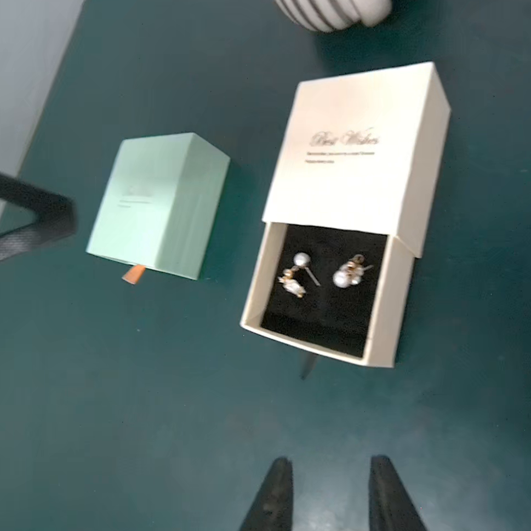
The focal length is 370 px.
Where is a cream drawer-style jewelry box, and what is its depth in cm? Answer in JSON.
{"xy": [358, 166], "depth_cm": 17.8}
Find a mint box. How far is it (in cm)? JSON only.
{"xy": [153, 224], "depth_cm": 25.7}
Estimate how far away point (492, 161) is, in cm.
18.6
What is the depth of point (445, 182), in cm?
19.6
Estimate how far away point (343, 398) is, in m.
0.196
